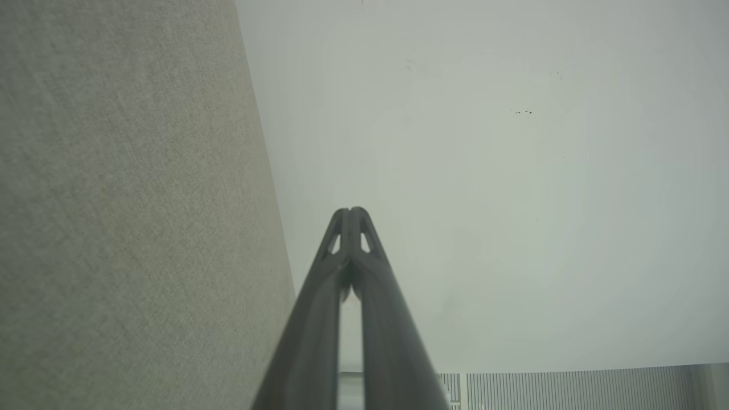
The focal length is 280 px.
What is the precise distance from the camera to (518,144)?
0.645 meters

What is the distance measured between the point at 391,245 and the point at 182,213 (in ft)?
2.140

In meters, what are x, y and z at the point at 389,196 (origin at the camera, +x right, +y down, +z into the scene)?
(0.069, 0.001, 0.721)

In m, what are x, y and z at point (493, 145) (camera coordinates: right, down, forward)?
(0.305, -0.119, 0.647)

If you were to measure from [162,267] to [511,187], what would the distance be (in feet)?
2.431

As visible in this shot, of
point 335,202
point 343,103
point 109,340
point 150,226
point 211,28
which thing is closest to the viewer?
point 109,340

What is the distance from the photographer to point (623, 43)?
523 millimetres

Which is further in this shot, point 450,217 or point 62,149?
point 450,217

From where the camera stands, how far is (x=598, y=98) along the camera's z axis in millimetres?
585

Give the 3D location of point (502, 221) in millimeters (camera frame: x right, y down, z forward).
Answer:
(389, 70, 773)

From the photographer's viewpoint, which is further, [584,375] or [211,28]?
[584,375]

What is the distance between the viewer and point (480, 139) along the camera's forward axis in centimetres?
64.0

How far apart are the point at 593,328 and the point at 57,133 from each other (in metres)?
1.369

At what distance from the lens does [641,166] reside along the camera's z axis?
26.54 inches

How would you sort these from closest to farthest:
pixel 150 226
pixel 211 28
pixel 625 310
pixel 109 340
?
pixel 109 340 → pixel 150 226 → pixel 211 28 → pixel 625 310

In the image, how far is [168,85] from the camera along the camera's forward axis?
0.197 meters

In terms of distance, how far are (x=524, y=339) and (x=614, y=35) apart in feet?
3.173

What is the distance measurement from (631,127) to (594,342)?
2.663 ft

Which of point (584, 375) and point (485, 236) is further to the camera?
point (584, 375)

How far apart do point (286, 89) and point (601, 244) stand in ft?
3.236

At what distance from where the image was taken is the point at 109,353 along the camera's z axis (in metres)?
0.150

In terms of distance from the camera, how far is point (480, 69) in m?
0.557

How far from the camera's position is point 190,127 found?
223 mm
